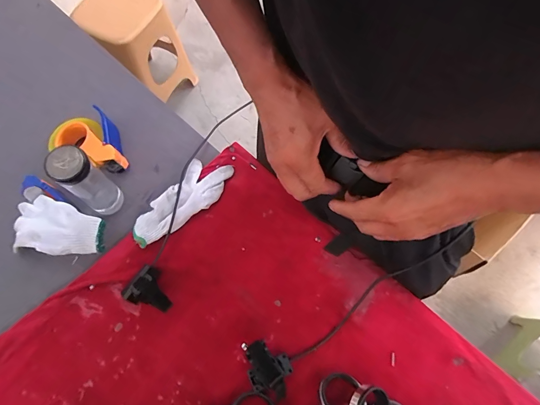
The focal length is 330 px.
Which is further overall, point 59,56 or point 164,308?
point 59,56

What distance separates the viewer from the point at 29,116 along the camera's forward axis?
1.228 metres

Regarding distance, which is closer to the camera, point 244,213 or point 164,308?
point 164,308

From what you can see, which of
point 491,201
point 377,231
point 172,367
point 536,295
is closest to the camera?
point 491,201

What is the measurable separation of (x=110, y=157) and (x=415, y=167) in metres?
0.584

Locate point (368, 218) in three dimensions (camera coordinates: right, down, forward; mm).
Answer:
(99, 16, 338)

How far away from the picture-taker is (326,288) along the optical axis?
1.961 feet

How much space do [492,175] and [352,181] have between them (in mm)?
140

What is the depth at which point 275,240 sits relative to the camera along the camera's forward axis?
639 mm

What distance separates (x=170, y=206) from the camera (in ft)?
2.088

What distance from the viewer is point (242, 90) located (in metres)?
1.846

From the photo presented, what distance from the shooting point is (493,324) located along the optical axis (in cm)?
129.6

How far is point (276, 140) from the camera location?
0.360 metres

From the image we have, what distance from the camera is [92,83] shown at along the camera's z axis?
1152 mm

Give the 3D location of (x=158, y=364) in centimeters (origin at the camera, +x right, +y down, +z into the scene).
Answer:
(-19.0, 27.5, 55.5)

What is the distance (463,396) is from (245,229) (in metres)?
0.459

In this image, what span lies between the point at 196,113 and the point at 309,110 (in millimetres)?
1449

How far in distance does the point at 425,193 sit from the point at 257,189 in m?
0.409

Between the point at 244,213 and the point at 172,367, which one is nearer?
the point at 172,367

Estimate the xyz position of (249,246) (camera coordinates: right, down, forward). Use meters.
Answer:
(-0.040, 0.085, 0.634)

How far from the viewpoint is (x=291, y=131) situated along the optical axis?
13.73 inches

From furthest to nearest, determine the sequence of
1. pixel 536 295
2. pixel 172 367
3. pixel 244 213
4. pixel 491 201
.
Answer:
pixel 536 295, pixel 244 213, pixel 172 367, pixel 491 201

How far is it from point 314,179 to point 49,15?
3.423 ft
